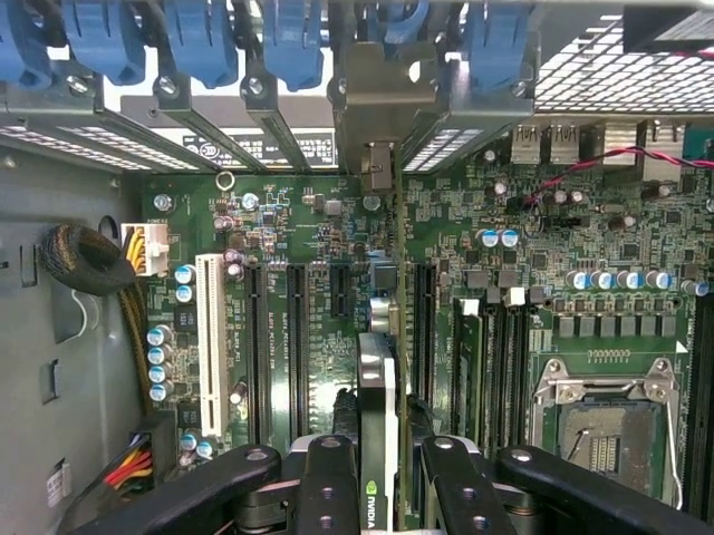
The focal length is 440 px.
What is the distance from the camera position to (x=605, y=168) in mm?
199

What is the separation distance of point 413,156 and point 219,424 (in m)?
0.150

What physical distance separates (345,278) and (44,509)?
0.477 ft

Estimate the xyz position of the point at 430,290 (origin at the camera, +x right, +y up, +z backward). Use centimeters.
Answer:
(3.6, -0.9, -21.4)

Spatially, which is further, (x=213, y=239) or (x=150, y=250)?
(x=213, y=239)

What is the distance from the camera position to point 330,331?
0.712 ft

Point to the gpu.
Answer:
[378,380]

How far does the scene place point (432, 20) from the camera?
9.4 centimetres

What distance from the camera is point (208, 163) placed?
0.184 m

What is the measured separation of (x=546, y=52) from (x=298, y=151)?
0.085 metres

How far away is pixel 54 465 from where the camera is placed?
159 millimetres

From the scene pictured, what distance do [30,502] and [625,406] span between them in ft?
0.852

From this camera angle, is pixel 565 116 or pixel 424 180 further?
pixel 424 180

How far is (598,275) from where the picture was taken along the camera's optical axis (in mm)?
216

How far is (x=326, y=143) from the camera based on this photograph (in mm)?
205

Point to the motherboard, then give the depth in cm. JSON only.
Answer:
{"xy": [279, 222], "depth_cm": 21.2}

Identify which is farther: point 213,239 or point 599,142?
point 213,239

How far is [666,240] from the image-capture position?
217mm

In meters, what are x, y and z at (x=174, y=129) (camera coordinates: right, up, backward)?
(-0.054, 0.042, -0.130)
